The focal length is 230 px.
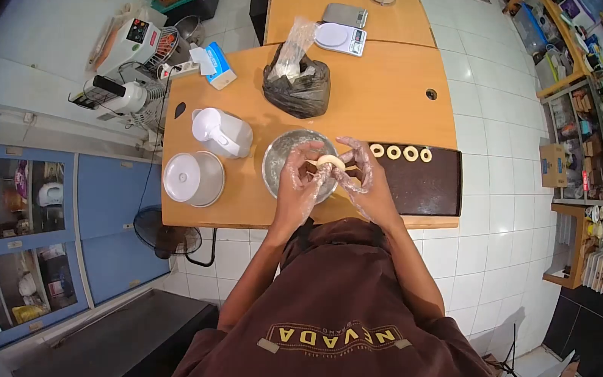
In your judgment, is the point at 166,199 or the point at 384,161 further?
the point at 166,199

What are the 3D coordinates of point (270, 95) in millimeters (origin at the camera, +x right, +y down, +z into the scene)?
(-111, -328, 770)

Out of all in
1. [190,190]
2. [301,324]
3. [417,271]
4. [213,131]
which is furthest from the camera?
[190,190]

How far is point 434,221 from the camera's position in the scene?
0.721 meters

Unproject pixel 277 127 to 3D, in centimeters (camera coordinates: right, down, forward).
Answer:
(-8.6, -22.2, 82.8)

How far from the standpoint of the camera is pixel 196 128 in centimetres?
63.6

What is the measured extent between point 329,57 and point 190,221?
84.2 centimetres

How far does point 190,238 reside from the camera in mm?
1527

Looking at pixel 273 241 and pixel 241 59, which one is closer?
pixel 273 241

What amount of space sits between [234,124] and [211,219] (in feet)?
1.249

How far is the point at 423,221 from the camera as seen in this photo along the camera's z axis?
0.728 m

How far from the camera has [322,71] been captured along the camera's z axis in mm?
686

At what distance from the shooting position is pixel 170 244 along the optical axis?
4.485 ft

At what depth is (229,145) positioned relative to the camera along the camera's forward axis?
24.67 inches

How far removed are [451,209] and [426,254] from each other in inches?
32.67

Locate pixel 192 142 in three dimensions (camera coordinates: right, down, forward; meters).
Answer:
(-0.444, -0.191, 0.870)

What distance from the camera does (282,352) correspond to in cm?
19.8

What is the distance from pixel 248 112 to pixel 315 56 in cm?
33.2

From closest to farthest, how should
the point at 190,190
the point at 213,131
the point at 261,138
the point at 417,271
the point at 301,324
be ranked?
the point at 301,324, the point at 417,271, the point at 213,131, the point at 190,190, the point at 261,138

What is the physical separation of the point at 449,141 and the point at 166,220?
1163 millimetres

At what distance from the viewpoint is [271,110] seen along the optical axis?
0.833m

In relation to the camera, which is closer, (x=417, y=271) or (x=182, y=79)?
(x=417, y=271)

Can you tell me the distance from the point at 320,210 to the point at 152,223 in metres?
1.128
